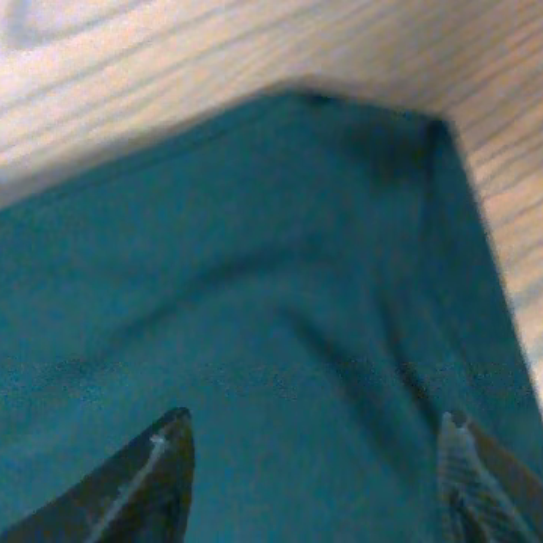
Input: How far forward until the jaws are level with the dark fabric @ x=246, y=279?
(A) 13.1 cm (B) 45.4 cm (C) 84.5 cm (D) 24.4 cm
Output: A
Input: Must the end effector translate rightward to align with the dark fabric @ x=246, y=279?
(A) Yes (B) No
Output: B
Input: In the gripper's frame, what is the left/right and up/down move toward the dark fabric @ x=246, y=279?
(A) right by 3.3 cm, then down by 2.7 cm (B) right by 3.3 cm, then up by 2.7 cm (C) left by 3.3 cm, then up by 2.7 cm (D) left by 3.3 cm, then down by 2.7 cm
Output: D
